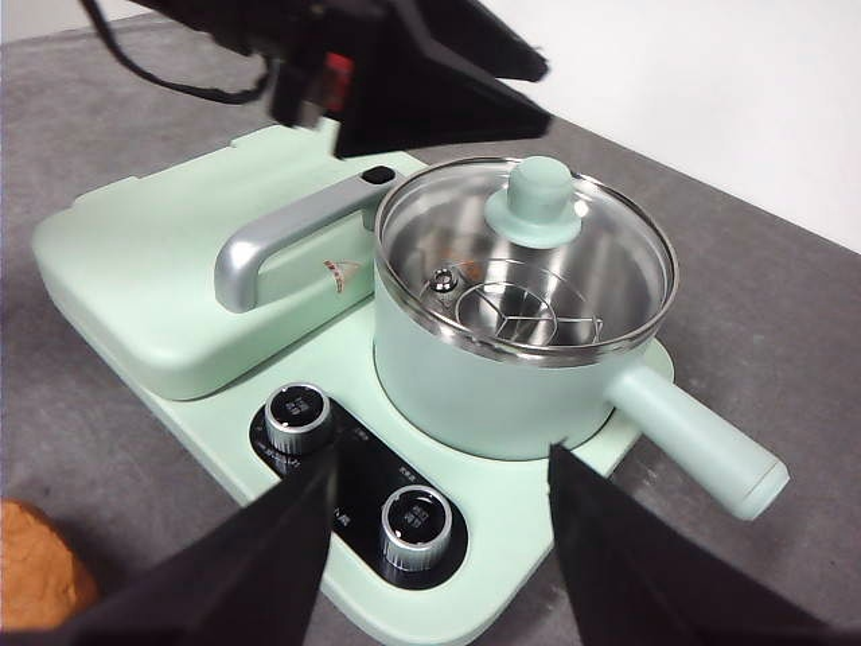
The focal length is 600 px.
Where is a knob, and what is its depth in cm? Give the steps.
Location: (417, 512)
Edges: (417, 485), (417, 569)
Span in pixels = 569 - 485 = 84 px
Real span ≈ 3.7 cm
Distance = focal length × real span / span in pixels = 600 × 3.7 / 84 = 26.4 cm
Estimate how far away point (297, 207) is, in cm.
34.3
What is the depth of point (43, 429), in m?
0.37
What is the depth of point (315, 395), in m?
0.32
